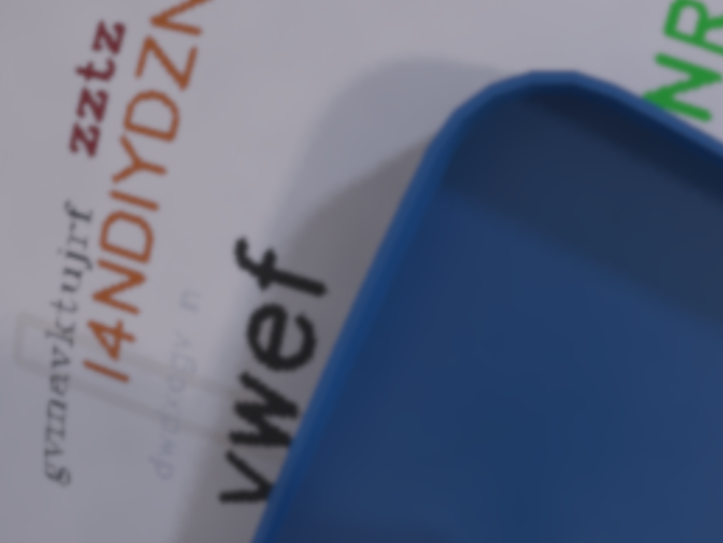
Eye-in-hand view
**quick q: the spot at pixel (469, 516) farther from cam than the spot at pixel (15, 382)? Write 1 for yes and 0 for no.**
0

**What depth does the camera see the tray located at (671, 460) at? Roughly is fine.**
15 centimeters

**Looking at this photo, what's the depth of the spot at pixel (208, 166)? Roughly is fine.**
16 centimeters

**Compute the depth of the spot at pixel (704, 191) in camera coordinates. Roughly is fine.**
14 centimeters

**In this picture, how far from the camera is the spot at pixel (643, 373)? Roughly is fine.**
15 centimeters

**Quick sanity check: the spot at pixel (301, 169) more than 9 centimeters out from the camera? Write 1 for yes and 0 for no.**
1

